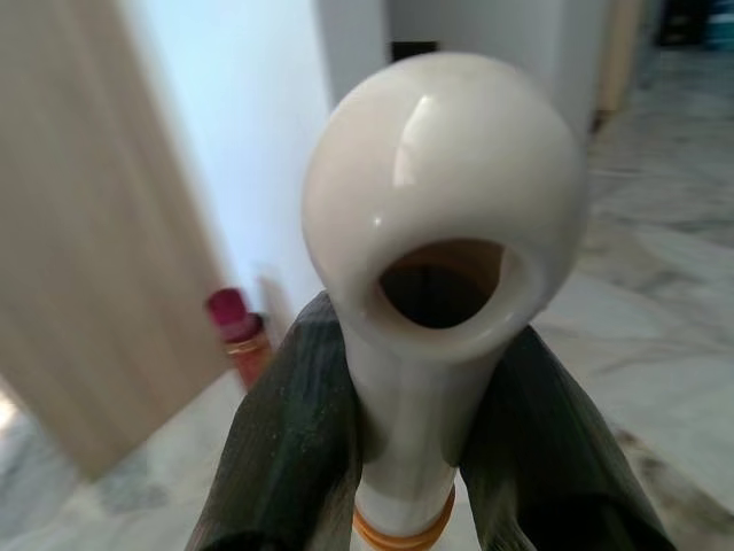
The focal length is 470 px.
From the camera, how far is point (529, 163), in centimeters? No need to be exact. around 6cm
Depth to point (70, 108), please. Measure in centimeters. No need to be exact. around 79cm
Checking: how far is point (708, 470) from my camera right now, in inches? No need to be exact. around 33in
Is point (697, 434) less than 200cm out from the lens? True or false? true
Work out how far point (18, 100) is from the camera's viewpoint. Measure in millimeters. around 755mm
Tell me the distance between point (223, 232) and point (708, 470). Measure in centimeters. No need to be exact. around 103cm
